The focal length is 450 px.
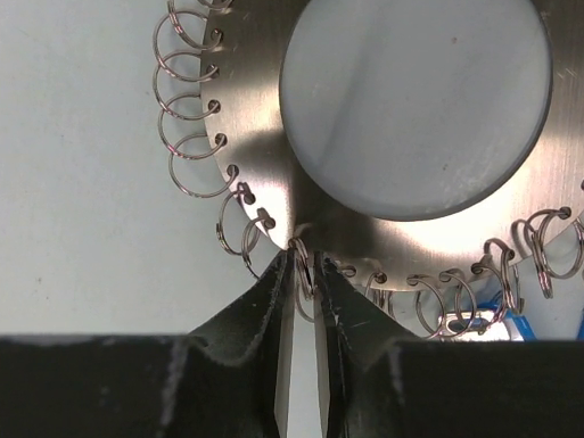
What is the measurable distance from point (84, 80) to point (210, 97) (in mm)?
49

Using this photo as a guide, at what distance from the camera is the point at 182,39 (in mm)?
148

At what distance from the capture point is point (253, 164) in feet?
0.522

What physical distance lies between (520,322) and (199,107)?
0.459 ft

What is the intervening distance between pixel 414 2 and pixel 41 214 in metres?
0.162

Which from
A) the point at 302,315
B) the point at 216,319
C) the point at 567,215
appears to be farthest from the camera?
the point at 302,315

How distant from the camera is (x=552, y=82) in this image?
0.458 feet

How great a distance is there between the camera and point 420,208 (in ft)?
0.529

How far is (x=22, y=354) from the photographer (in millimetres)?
35

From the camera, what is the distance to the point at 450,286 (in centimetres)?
16.1

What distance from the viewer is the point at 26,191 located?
0.180 m

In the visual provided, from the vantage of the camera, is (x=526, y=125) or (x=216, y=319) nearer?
(x=216, y=319)

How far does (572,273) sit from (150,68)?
0.552 feet

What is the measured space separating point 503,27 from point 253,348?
0.133 m

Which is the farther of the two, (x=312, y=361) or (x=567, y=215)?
(x=312, y=361)

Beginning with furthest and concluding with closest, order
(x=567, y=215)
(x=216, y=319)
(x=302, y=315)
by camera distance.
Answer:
(x=302, y=315), (x=567, y=215), (x=216, y=319)

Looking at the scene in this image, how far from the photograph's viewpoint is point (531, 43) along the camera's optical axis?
0.142m

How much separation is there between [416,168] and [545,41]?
0.191 ft

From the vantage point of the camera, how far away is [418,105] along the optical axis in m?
0.152

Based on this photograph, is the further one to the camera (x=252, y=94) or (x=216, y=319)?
(x=252, y=94)

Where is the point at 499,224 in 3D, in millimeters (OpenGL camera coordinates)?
(72, -2, -153)

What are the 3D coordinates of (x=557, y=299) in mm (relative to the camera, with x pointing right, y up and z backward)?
(99, -30, -162)

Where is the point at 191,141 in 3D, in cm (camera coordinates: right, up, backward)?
(-3.7, 2.9, -16.5)
